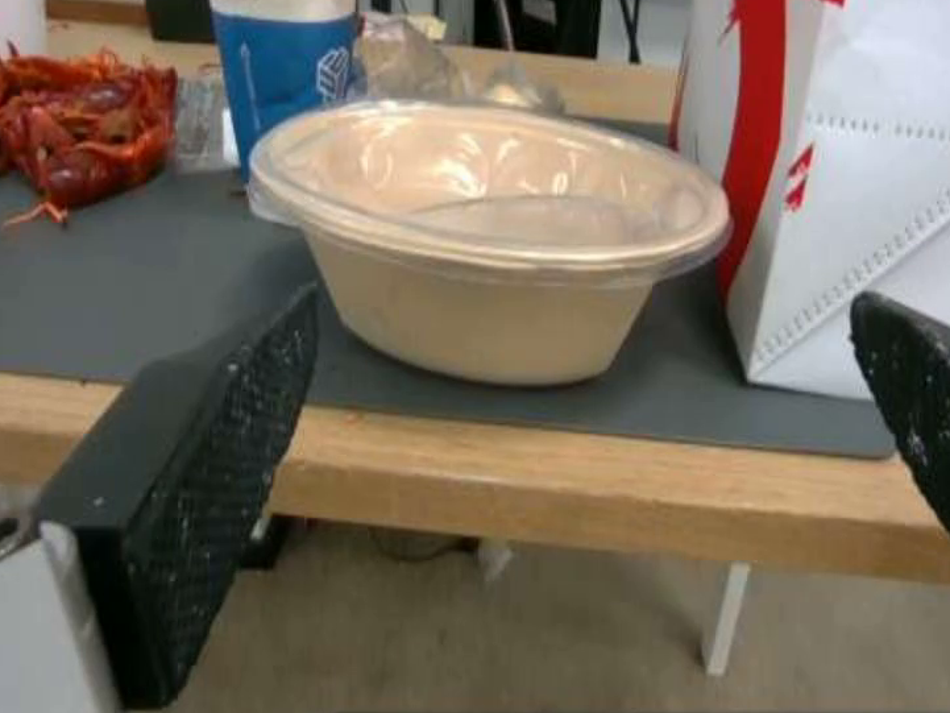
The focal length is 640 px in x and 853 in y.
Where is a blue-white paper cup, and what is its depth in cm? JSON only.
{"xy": [286, 27], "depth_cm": 35.7}
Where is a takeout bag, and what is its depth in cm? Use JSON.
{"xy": [919, 92], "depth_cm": 25.4}
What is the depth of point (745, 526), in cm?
24.6
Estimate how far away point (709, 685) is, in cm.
113.3
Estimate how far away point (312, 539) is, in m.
1.290
